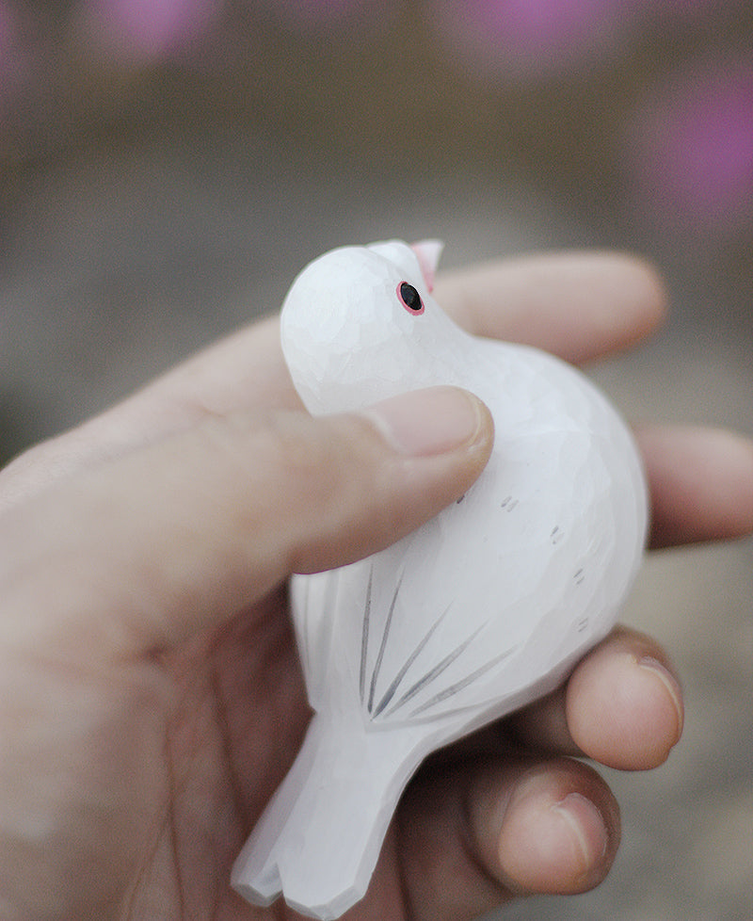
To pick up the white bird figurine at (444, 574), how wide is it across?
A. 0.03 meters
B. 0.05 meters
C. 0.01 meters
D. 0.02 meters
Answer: B
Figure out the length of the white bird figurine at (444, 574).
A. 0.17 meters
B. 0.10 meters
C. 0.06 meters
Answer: B
